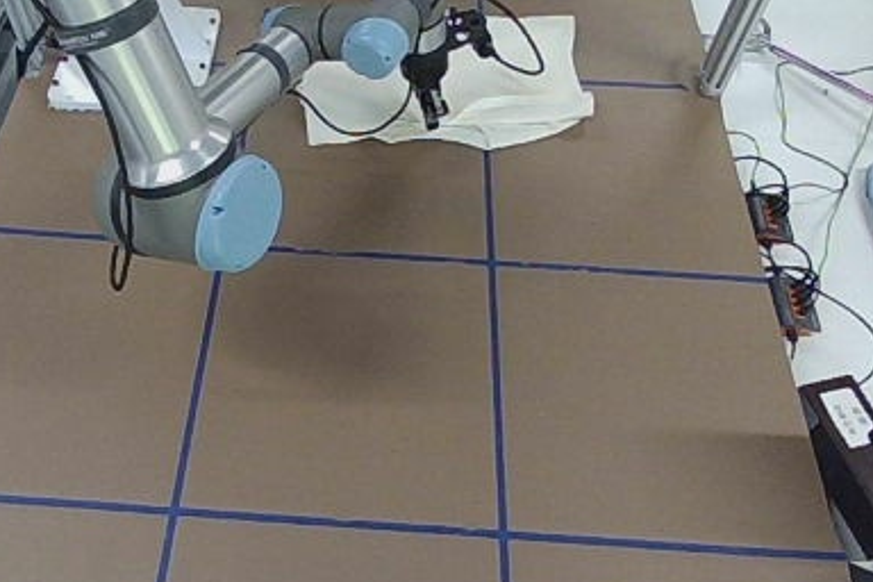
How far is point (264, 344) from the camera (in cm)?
115.6
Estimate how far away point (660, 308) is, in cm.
119.1
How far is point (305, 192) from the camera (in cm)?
130.6
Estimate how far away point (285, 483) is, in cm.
104.3
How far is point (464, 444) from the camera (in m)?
1.07
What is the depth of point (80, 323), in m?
1.18
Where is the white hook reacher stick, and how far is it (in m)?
(767, 37), 1.670 m
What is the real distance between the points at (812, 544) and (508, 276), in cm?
50.2
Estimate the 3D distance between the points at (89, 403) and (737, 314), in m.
0.90
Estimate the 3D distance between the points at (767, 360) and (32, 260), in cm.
104.7
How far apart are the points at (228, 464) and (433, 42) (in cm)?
64.1
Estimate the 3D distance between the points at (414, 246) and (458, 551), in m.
0.45
